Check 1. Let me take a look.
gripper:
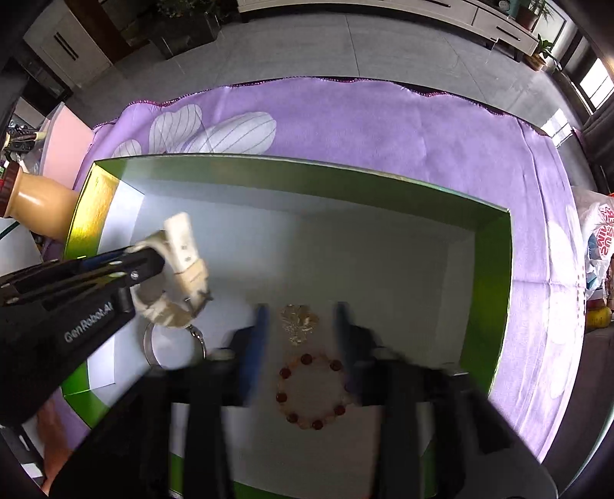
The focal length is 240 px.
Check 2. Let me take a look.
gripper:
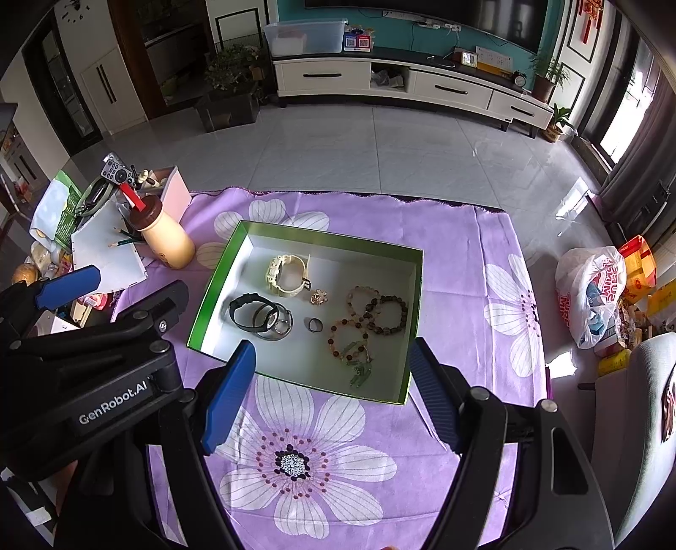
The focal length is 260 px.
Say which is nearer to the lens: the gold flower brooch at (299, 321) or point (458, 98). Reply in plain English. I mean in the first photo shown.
For the gold flower brooch at (299, 321) versus point (458, 98), closer to the camera is the gold flower brooch at (299, 321).
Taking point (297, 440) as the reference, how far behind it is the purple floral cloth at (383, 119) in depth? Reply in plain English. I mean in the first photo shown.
The depth offset of the purple floral cloth at (383, 119) relative to point (297, 440) is 4.7 centimetres.
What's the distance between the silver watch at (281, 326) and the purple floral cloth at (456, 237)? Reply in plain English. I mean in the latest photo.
The distance of the silver watch at (281, 326) from the purple floral cloth at (456, 237) is about 34.0 centimetres.
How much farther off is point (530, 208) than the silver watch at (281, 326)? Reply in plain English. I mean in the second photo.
Taking the silver watch at (281, 326) as the reference, point (530, 208) is farther away by 68.9 centimetres.
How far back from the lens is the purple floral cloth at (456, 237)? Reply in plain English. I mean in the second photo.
The estimated depth of the purple floral cloth at (456, 237) from the camera is 43.8 centimetres.
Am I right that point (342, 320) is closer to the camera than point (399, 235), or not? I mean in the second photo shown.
yep
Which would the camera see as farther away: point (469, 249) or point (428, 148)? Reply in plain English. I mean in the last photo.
Of point (469, 249) and point (428, 148), the camera is farther from point (428, 148).
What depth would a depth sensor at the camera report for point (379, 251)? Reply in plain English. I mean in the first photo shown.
The distance between the camera and point (379, 251) comes out to 15.3 centimetres.
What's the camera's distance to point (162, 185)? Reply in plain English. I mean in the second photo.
The image puts point (162, 185) at a depth of 41.4 centimetres.
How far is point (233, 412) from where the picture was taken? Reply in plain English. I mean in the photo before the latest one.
The image puts point (233, 412) at a depth of 14.3 centimetres.
